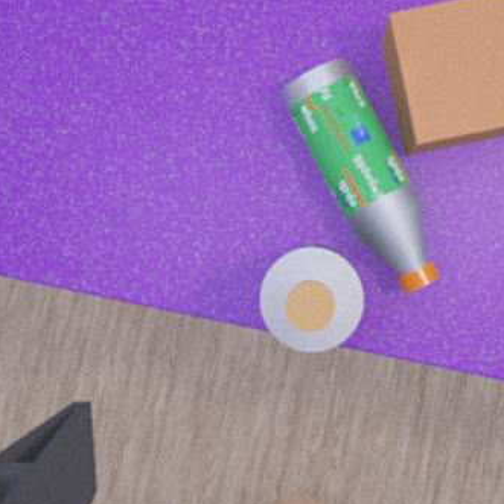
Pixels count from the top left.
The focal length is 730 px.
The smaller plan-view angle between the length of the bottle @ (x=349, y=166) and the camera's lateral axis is 63 deg.
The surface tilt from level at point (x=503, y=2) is 0 deg.
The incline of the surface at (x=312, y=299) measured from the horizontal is 0 deg.
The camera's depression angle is 84 deg.
